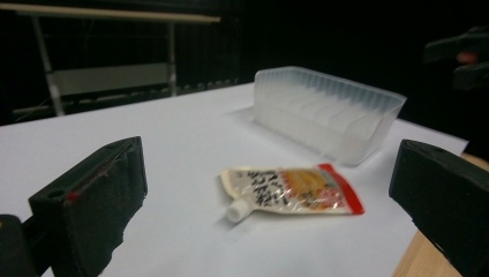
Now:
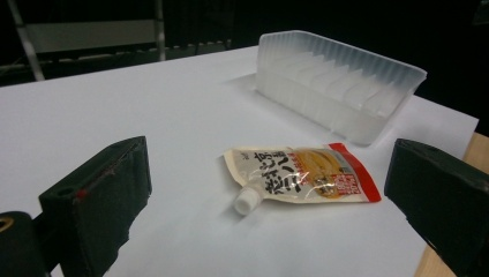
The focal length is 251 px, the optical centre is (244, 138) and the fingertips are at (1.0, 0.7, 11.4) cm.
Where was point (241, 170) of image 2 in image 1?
[235, 186]
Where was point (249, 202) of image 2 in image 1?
[239, 211]
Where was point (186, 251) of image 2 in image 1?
[181, 252]
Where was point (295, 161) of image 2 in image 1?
[284, 178]
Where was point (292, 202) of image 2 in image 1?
[280, 213]
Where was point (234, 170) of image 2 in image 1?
[229, 186]
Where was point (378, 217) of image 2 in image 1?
[361, 228]
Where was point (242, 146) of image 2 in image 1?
[238, 166]
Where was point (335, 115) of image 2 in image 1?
[323, 139]
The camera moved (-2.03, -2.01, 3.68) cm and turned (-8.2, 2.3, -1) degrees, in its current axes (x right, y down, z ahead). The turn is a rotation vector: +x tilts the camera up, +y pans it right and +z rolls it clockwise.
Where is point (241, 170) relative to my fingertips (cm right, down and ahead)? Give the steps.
Same point in image 1: (235, 186)
Lens distortion: small
Without the rotation = (235, 186) rotated by (8.2, -2.3, 1) degrees = (225, 149)
Disparity in y = 149 − 170 = -21 px
Pixels from centre = 149 − 138 = 11 px
Depth = (focal length × move down − pixels from centre × move ahead) ÷ disparity = (251 × (-2.01) − 11 × 3.68) ÷ (-21) = (-504.51 − 40.48) ÷ (-21) = -544.99 ÷ (-21) = 26.0 cm
Right of the camera = (x − centre x) × depth ÷ focal length = (241 − 244) × 26.0 ÷ 251 = -0.3 cm
Down from the camera = (y − centre y) × depth ÷ focal length = (170 − 138) × 26.0 ÷ 251 = 3.3 cm
Offset = (right, down, depth) − fingertips = (-0.3, 3.3, 26.0) − (1.0, 0.7, 11.4) = (-1.3, 2.6, 14.6) cm
Between the fingers? no
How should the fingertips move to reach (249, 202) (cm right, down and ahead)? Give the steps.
Same point in image 1: (239, 211)
Lens distortion: small
Without the rotation = (239, 211) rotated by (8.2, -2.3, 1) degrees = (228, 173)
Disparity in y = 173 − 202 = -29 px
Pixels from centre = 173 − 138 = 35 px
Depth = (focal length × move down − pixels from centre × move ahead) ÷ disparity = (251 × (-2.01) − 35 × 3.68) ÷ (-29) = (-504.51 − 128.8) ÷ (-29) = -633.31 ÷ (-29) = 21.8 cm
Right of the camera = (x − centre x) × depth ÷ focal length = (249 − 244) × 21.8 ÷ 251 = 0.4 cm
Down from the camera = (y − centre y) × depth ÷ focal length = (202 − 138) × 21.8 ÷ 251 = 5.6 cm
Offset = (right, down, depth) − fingertips = (0.4, 5.6, 21.8) − (1.0, 0.7, 11.4) = (-0.6, 4.9, 10.4) cm
Between the fingers? no
